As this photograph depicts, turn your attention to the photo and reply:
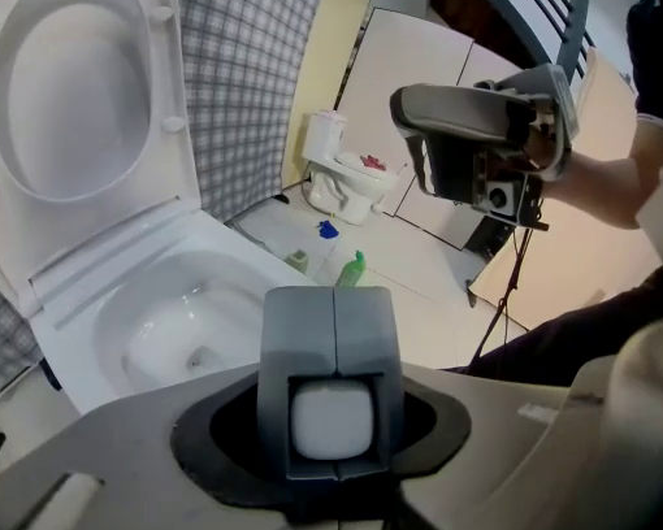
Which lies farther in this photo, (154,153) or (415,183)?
(415,183)

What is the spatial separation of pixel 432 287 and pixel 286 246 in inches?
37.03

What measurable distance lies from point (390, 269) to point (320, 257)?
0.450m

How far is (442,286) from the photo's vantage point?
4.137 feet

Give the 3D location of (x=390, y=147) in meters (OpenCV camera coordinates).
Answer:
(0.542, -1.033, 1.552)

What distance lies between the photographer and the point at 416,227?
1.822 m

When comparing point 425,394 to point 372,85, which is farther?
point 372,85

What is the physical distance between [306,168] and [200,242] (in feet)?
4.925

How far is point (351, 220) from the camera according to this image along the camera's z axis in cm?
141.5

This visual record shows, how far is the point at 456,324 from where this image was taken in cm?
104.1

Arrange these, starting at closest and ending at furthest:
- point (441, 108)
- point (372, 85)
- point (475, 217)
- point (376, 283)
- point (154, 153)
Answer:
point (441, 108) → point (154, 153) → point (376, 283) → point (372, 85) → point (475, 217)

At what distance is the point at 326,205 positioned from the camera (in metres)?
1.417

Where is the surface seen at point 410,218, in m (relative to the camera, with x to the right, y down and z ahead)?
(0.760, -0.437, 1.809)

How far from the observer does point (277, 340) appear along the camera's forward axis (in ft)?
0.250

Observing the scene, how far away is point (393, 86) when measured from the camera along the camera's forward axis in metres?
1.271

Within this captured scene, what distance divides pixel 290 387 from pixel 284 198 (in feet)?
4.630

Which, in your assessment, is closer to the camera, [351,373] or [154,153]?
[351,373]

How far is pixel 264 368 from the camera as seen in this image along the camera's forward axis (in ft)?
0.231

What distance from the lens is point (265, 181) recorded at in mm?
1074

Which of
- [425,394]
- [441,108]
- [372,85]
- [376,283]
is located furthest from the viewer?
[372,85]

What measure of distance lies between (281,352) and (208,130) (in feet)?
2.619

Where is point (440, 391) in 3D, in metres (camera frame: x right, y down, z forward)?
(0.045, 0.051, 0.068)

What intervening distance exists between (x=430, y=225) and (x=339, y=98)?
4.737 ft
